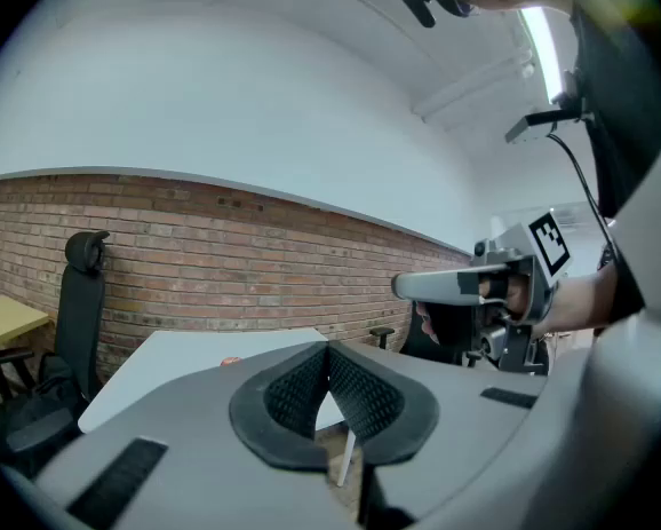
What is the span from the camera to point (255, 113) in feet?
2.03

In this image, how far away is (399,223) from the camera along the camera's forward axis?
1151mm

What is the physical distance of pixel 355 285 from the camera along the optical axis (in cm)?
110.3

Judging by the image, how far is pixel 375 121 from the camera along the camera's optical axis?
106.0 cm

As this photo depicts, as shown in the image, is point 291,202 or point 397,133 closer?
point 291,202

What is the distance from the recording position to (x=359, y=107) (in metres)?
0.98

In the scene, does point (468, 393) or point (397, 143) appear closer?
point (468, 393)

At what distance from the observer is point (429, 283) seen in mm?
142

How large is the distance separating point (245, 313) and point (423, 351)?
123.0cm

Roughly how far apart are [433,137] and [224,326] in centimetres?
264.1

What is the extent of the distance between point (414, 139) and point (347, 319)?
172.5 cm

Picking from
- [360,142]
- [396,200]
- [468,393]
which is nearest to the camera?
[468,393]

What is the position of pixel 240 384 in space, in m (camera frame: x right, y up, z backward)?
(-0.039, -0.052, -0.062)

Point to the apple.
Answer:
(228, 362)

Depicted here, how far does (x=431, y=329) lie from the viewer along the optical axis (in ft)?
0.58

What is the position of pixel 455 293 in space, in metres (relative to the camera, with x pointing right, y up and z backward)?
(0.106, -0.024, -0.128)

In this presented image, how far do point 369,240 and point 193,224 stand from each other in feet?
3.38

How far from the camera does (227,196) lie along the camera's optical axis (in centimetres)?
70.5
